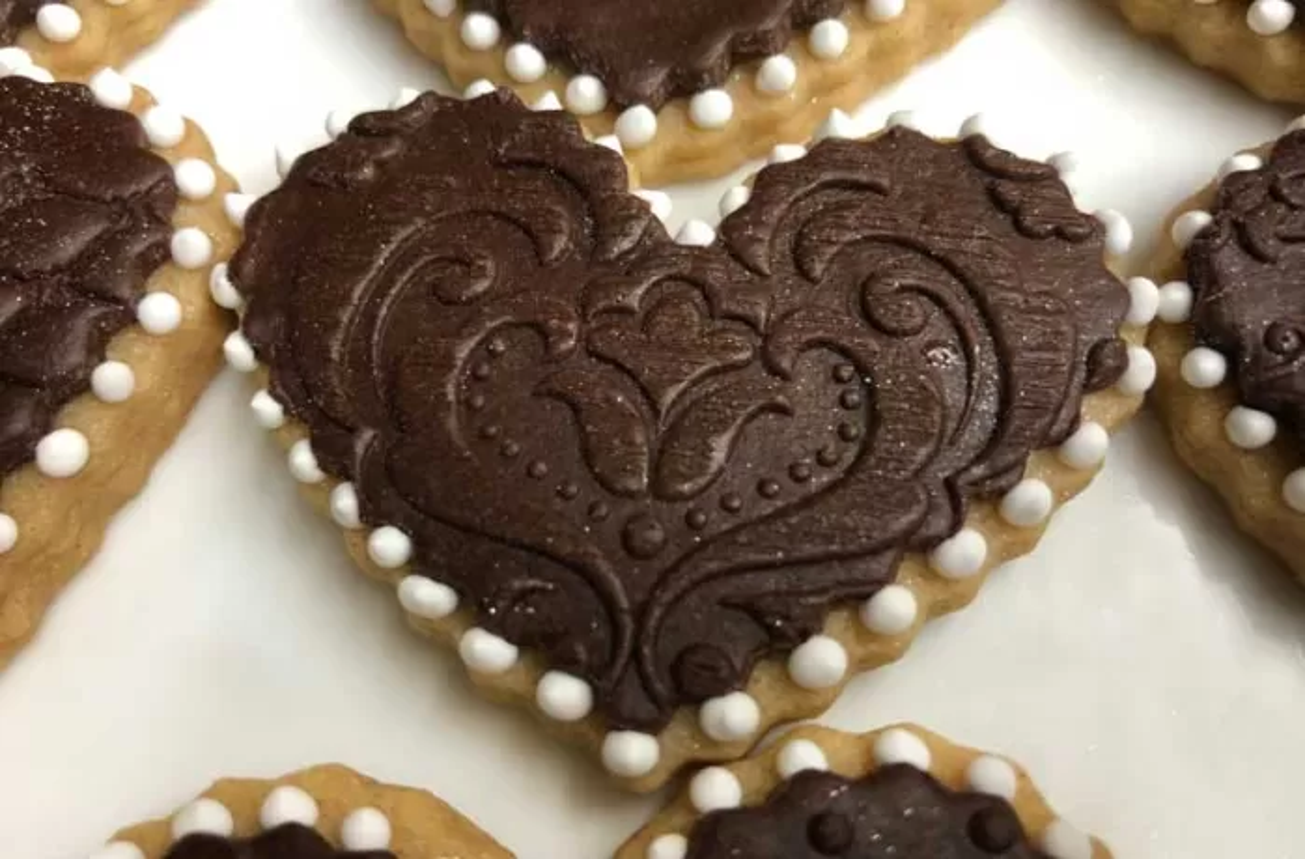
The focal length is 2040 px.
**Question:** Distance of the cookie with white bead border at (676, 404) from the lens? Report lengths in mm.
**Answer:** about 165 mm

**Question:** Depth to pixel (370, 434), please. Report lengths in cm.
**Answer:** about 16.8 cm

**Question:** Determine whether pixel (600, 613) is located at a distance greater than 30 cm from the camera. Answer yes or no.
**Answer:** no

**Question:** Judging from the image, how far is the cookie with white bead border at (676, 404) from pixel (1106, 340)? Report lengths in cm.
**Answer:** about 3.6 cm

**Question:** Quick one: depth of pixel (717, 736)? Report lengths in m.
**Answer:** about 0.160 m

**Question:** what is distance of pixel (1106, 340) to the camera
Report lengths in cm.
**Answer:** about 16.9 cm

